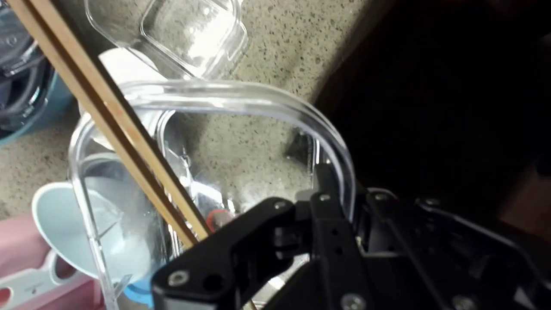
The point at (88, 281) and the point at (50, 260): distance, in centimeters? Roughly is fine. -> 8 cm.
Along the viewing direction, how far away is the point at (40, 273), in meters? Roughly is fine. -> 0.39 m.
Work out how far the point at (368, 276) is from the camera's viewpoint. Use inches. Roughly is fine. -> 3 in.
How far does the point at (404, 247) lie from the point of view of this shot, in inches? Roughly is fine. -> 4 in.
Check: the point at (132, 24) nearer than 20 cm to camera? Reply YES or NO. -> NO.
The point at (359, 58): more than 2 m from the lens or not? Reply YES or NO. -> NO.
